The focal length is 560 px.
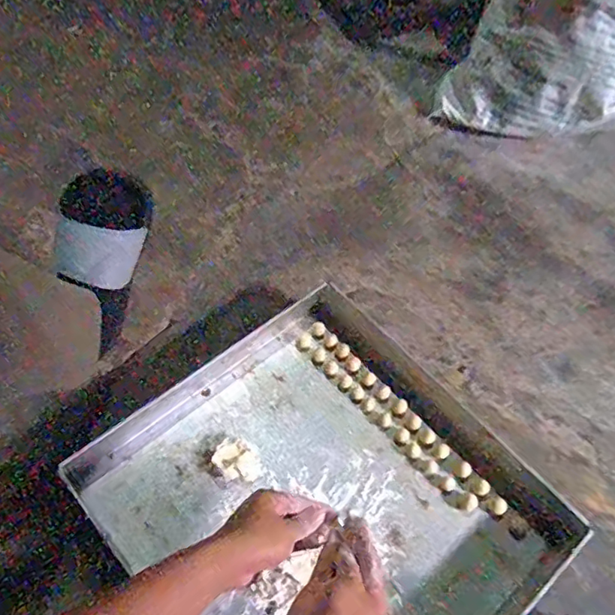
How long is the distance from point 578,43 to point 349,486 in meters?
0.84

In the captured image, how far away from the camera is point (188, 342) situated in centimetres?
80.5

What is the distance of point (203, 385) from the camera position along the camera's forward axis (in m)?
0.76

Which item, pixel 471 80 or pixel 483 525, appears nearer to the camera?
pixel 483 525

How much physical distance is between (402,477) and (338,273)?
1.127 ft

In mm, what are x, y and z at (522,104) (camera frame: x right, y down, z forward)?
(377, -360, 1116)

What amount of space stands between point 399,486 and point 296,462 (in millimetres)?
137

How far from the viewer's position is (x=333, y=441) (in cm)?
75.9

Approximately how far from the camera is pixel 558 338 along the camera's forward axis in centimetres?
95.2

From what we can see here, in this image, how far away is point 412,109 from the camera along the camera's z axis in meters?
1.19

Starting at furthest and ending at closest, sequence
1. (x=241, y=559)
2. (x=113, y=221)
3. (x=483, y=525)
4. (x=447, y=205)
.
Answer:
(x=447, y=205)
(x=483, y=525)
(x=113, y=221)
(x=241, y=559)

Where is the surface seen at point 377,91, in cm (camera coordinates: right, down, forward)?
(13.2, -43.0, 121.0)

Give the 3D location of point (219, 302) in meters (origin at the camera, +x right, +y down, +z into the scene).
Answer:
(-0.139, -0.005, 0.869)

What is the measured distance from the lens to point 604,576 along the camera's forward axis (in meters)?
0.72

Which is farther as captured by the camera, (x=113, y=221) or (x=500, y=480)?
(x=500, y=480)

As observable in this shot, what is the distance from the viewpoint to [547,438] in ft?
2.74

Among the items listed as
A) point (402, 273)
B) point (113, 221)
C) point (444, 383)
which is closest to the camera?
point (113, 221)

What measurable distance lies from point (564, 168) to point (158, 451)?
0.91 meters

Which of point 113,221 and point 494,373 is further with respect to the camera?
point 494,373

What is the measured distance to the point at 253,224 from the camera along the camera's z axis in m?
0.97

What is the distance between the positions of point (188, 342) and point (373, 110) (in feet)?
2.15

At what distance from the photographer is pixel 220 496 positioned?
684mm
